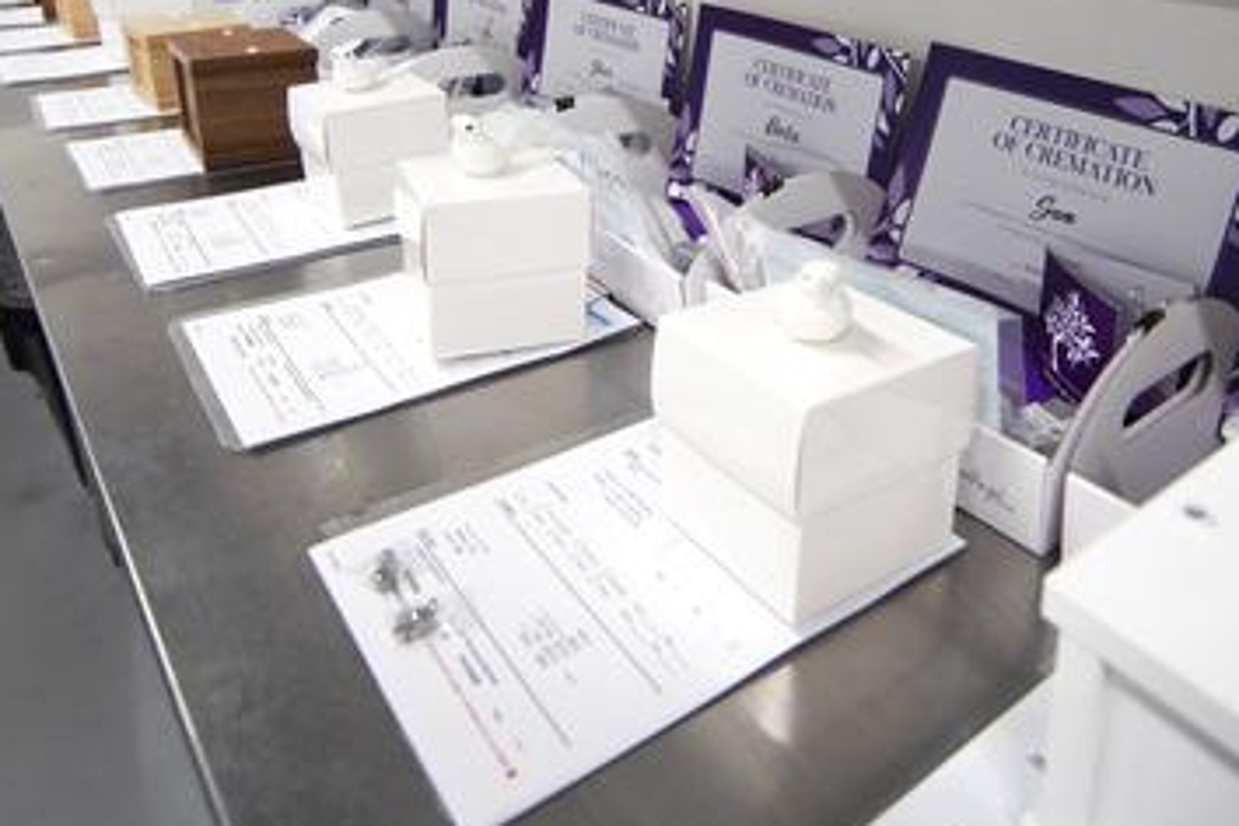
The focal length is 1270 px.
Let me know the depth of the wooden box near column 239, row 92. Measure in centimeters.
112.3 centimeters.

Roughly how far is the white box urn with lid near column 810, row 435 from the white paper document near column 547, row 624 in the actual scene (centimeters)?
15.2 centimeters.

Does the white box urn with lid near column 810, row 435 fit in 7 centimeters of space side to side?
No.

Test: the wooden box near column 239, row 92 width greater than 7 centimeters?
Yes.

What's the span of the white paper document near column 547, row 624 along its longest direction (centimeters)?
26.5 centimeters.

